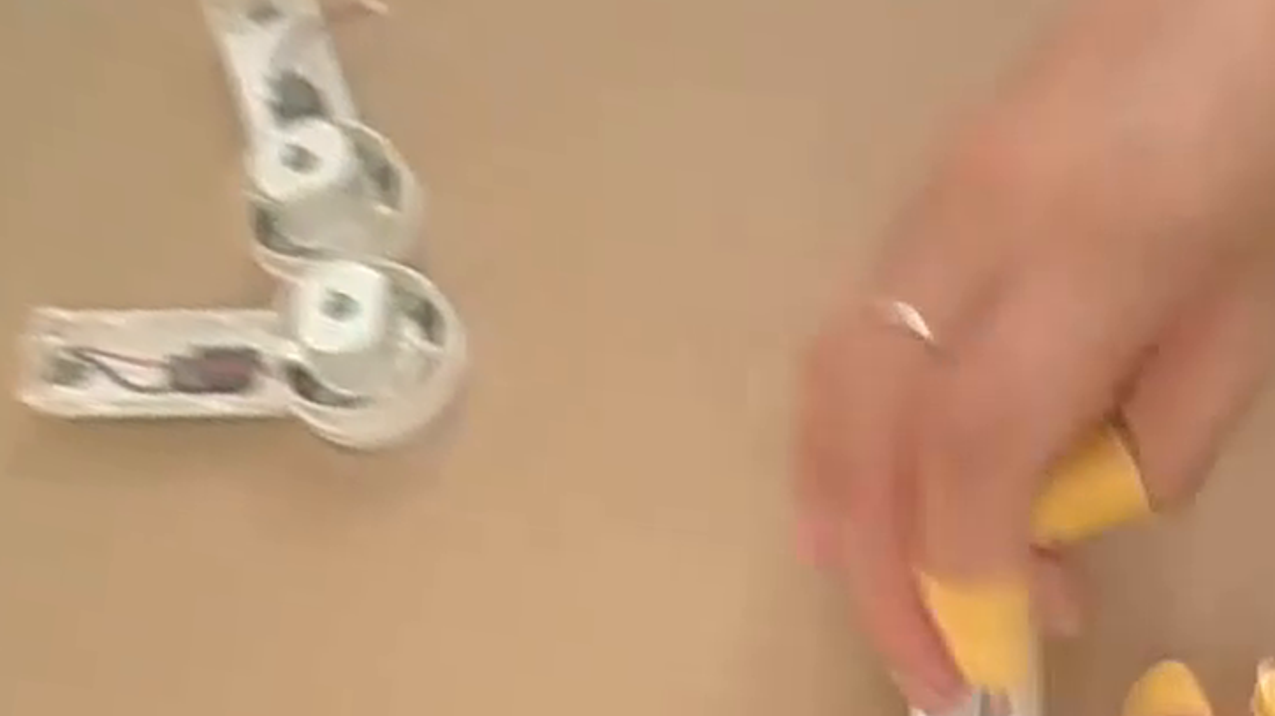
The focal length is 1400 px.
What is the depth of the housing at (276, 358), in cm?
30.7
